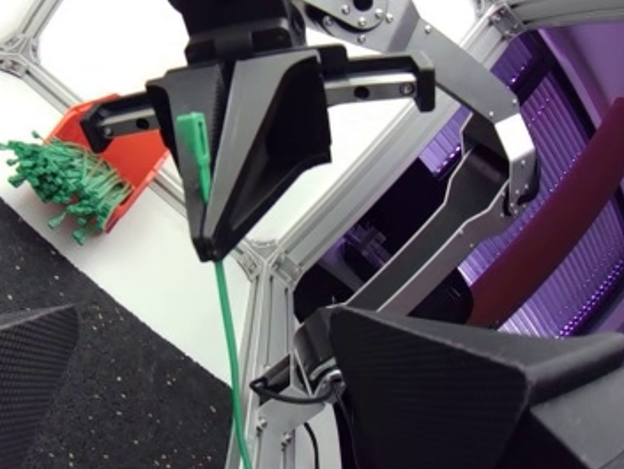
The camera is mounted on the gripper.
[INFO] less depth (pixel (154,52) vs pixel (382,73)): pixel (382,73)
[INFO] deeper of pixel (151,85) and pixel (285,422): pixel (285,422)
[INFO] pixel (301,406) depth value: 17 inches
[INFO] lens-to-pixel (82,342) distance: 13 inches
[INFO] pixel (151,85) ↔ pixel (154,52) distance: 26 inches
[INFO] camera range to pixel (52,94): 25 inches
